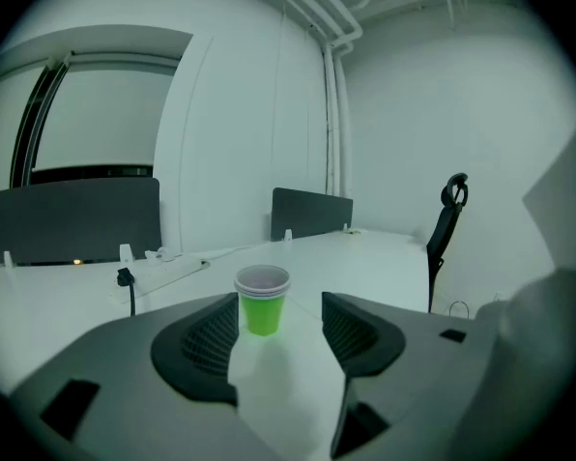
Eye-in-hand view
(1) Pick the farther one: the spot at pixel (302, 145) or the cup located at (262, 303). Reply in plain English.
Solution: Depth comparison of the spot at pixel (302, 145) and the cup located at (262, 303): the farther is the spot at pixel (302, 145).
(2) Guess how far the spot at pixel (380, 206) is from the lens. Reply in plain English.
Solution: The distance between the lens and the spot at pixel (380, 206) is 1114 mm.
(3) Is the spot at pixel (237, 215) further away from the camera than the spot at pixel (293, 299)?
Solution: Yep
